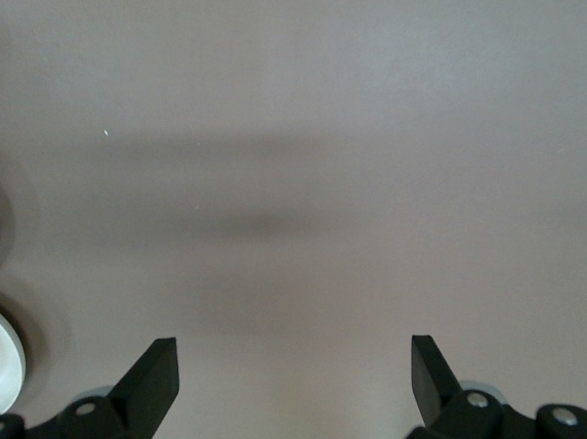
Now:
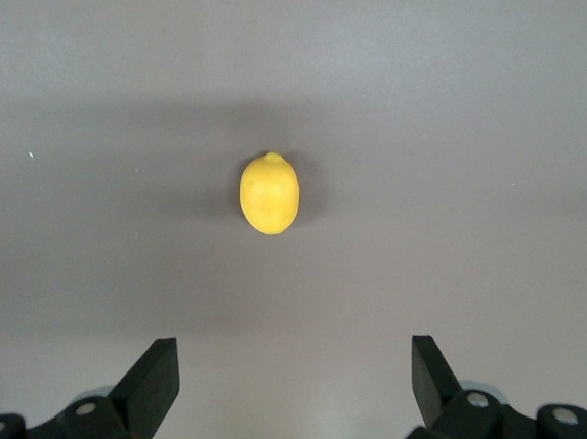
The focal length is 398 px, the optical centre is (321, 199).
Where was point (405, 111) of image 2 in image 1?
[451, 80]
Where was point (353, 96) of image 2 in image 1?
[401, 68]
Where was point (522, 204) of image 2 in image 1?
[571, 169]
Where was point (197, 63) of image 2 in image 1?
[256, 43]
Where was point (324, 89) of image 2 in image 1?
[373, 62]
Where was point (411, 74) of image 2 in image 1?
[456, 44]
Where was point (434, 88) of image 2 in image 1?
[479, 57]
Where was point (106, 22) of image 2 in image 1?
[176, 9]
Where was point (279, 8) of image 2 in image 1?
out of view
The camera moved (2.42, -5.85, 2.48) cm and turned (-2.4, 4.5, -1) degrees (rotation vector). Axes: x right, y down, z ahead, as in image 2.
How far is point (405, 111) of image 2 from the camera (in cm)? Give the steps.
Same point in image 1: (451, 80)
Lens distortion: small
Without the rotation = (451, 80) rotated by (2.4, -4.5, 1) degrees = (421, 67)
Disparity in y = 67 - 111 = -44 px
Pixels from centre = 67 - 199 = -132 px
Depth = (focal length * move down - pixels from centre * move ahead) / disparity = (398 * (-5.85) - (-132) * 2.48) / (-44) = (-2328.3 - (-327.36)) / (-44) = -2000.94 / (-44) = 45.5 cm
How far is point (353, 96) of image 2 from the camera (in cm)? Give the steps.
Same point in image 1: (401, 68)
Lens distortion: small
Without the rotation = (401, 68) rotated by (2.4, -4.5, 1) degrees = (372, 52)
Disparity in y = 52 - 96 = -44 px
Pixels from centre = 52 - 199 = -147 px
Depth = (focal length * move down - pixels from centre * move ahead) / disparity = (398 * (-5.85) - (-147) * 2.48) / (-44) = (-2328.3 - (-364.56)) / (-44) = -1963.74 / (-44) = 44.6 cm
